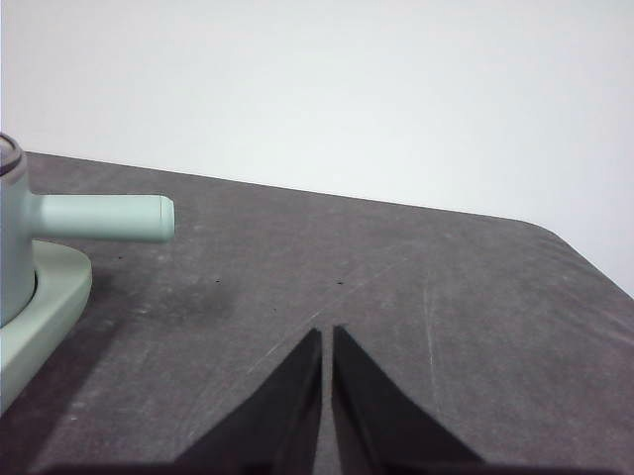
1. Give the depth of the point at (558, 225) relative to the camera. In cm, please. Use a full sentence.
The point at (558, 225) is at a depth of 77.5 centimeters.
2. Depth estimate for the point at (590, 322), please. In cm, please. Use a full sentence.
The estimated depth of the point at (590, 322) from the camera is 49.0 centimeters.
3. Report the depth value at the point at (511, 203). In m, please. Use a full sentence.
Looking through the camera, the point at (511, 203) is about 0.758 meters away.
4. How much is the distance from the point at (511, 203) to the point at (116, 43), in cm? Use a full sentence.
The estimated distance from the point at (116, 43) to the point at (511, 203) is 66.4 centimeters.
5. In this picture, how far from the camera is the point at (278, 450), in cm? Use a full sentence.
In camera coordinates, the point at (278, 450) has a depth of 6.9 centimeters.
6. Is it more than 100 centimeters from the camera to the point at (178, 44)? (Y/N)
N.
